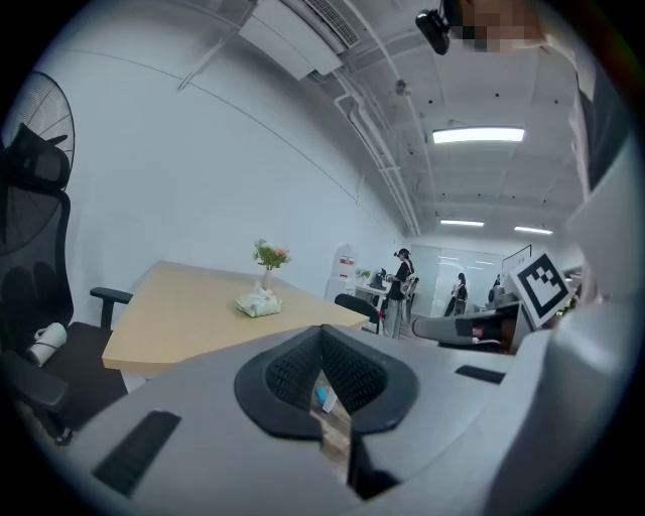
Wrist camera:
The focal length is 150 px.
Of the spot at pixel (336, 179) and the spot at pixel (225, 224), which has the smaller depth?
the spot at pixel (225, 224)
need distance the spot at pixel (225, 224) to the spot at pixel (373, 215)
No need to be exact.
approximately 2.7 m
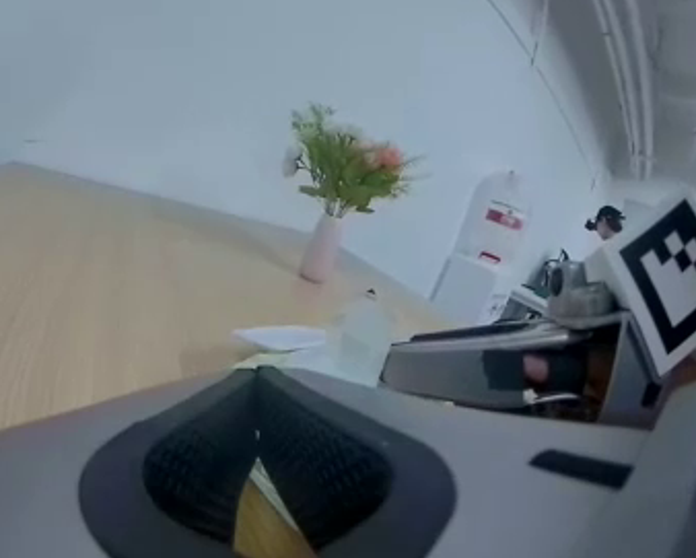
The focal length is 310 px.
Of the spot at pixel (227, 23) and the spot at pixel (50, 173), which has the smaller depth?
the spot at pixel (50, 173)
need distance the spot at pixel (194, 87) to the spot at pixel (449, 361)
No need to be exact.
approximately 0.9 m
